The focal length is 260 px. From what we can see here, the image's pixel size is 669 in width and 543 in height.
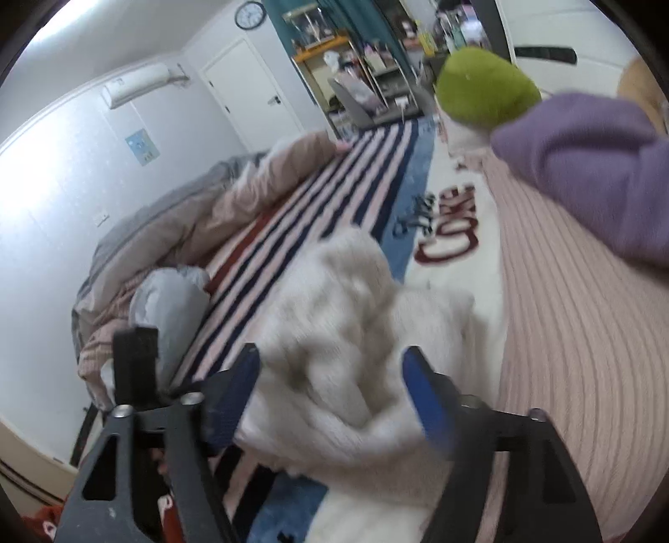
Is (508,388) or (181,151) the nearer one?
(508,388)

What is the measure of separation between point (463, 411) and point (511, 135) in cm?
39.7

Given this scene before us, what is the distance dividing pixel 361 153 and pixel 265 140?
2.81 meters

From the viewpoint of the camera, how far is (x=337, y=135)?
2.46 meters

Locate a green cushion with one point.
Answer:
[485, 87]

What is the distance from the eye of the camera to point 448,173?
0.52 metres

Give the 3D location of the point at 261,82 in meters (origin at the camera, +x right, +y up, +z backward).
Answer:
(-0.838, 2.508, -2.406)

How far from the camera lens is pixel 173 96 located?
216.3 cm

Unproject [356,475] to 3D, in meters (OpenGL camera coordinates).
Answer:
(0.027, -0.182, -0.193)

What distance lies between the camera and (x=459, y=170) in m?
0.50

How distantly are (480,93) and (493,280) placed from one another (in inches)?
18.87

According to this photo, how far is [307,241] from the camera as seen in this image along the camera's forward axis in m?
0.58

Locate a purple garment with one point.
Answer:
(585, 167)

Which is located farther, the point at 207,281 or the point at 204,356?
the point at 207,281

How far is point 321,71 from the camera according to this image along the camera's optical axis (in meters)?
2.07

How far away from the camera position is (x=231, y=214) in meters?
0.78

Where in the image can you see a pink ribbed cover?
[576,333]

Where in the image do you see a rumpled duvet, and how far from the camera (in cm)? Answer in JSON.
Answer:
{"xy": [188, 216], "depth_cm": 70.6}

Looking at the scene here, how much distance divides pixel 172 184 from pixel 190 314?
104.23 inches

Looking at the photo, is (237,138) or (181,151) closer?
(181,151)

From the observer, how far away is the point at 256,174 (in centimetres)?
83.9
